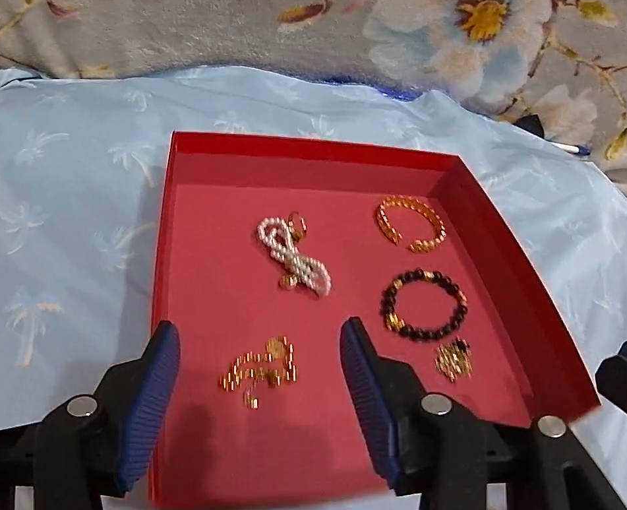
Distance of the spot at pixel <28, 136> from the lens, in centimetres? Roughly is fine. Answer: 28 centimetres
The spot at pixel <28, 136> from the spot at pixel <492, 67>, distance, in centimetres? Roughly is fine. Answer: 51 centimetres
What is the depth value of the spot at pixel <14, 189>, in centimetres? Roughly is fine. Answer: 24 centimetres
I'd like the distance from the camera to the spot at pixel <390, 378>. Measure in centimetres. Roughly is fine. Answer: 9 centimetres
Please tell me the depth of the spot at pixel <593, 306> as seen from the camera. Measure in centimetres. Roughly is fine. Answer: 33 centimetres
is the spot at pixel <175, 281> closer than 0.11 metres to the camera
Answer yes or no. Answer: no
